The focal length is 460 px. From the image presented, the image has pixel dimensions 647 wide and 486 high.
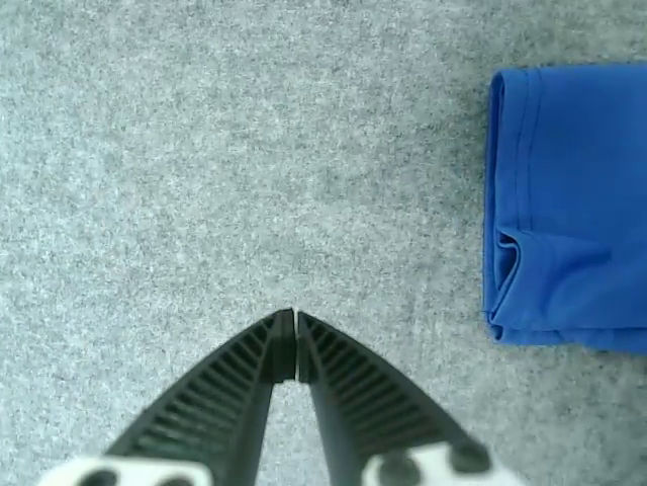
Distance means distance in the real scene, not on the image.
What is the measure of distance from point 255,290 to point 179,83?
12.8 cm

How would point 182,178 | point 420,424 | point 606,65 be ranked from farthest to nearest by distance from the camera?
point 182,178, point 606,65, point 420,424

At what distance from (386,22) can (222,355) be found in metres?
0.21

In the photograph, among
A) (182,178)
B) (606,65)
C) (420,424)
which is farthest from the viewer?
(182,178)

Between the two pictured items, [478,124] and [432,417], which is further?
[478,124]

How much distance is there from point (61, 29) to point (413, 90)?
0.21m

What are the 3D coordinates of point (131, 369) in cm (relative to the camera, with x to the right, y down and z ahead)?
(-11.9, 7.8, 28.6)

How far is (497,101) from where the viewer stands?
23.7cm

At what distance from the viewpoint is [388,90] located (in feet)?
0.82

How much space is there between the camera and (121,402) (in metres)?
0.29

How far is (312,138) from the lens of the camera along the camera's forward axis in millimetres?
257

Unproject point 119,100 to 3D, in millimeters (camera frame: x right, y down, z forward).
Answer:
(-121, -85, 274)

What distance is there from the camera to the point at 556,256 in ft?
0.74

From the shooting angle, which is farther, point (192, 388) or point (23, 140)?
point (23, 140)

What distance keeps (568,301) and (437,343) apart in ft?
0.23

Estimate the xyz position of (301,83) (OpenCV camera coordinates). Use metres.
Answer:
(-0.011, -0.090, 0.256)

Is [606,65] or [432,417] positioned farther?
[606,65]

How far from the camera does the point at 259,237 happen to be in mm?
267

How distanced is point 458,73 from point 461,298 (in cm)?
12.1

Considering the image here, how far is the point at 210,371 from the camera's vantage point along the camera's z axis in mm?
104

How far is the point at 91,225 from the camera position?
0.28 m

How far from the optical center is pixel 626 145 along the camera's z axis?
227 millimetres

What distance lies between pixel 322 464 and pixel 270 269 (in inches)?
4.69
